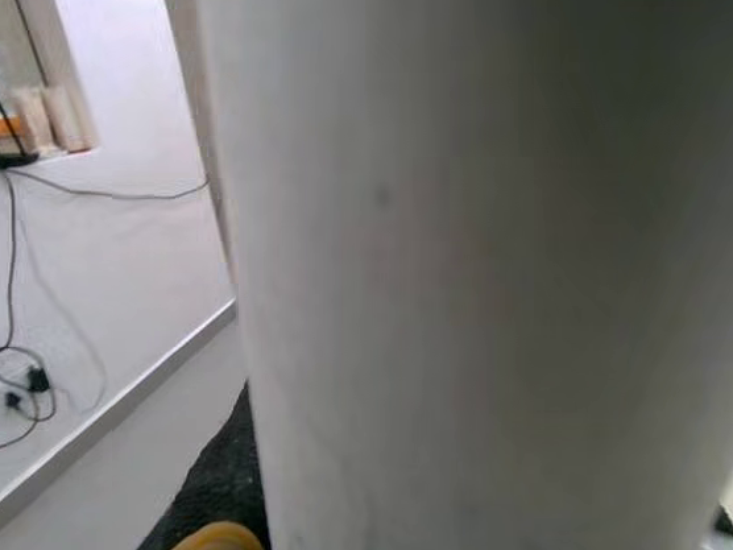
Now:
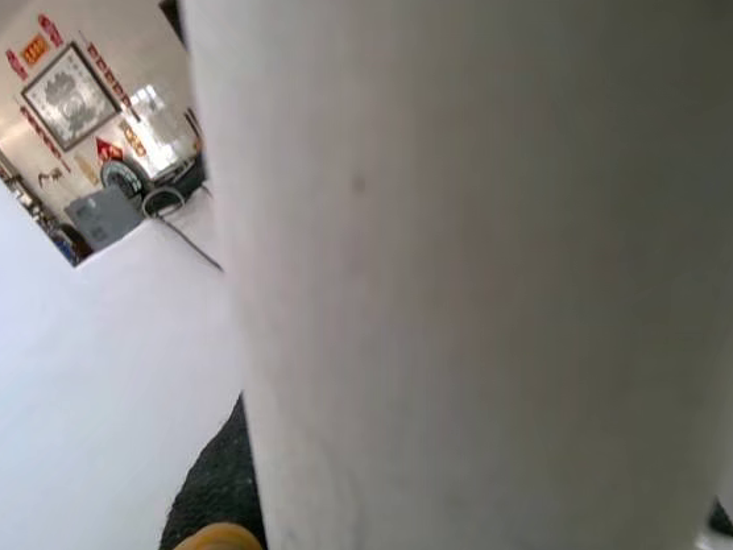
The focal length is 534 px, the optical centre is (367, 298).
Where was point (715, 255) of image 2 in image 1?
out of view
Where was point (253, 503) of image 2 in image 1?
on the gripper
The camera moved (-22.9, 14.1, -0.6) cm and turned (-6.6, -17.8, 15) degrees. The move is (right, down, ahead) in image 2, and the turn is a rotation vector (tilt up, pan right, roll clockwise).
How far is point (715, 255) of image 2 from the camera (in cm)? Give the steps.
Match in image 1: out of view, so can't triangulate
Depth by eye ~ 4.4 cm
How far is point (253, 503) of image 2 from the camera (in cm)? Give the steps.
Match in image 1: it moves with the camera, so can't triangulate
Depth by eye ~ 6.9 cm
